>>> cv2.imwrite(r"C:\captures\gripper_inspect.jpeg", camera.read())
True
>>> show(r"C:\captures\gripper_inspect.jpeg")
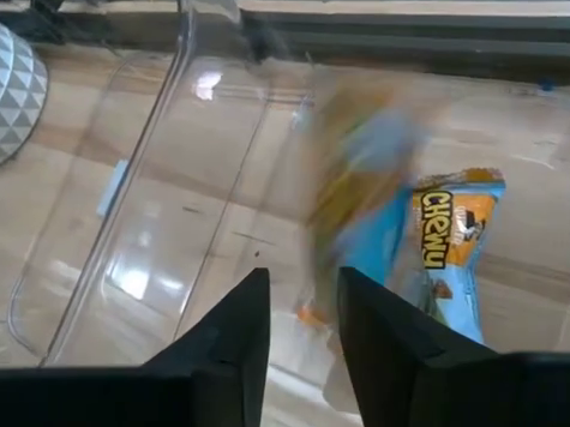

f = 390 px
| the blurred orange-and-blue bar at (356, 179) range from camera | 8.3 inches |
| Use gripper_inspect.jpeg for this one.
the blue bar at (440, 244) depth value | 6.5 inches |
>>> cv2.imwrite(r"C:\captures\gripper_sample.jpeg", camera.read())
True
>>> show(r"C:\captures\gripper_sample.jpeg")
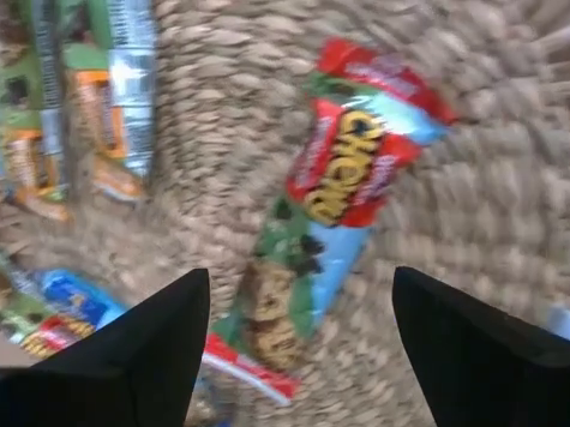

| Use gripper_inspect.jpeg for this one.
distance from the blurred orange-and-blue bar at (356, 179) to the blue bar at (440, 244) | 2.4 inches |
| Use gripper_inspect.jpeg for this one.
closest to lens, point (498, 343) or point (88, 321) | Point (498, 343) |
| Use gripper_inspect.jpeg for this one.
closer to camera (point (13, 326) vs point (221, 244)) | Point (221, 244) |
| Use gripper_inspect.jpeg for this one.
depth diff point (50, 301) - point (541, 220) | 3.7 inches |
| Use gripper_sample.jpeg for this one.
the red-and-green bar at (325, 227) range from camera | 5.1 inches |
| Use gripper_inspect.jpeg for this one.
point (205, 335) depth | 2.6 inches |
